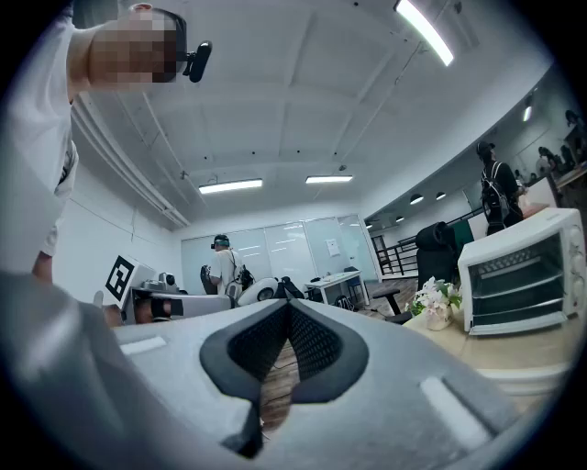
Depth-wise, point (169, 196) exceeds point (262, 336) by 2.95 metres.
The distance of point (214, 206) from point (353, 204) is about 4.42 metres.
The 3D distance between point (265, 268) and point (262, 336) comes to 3.35 metres.
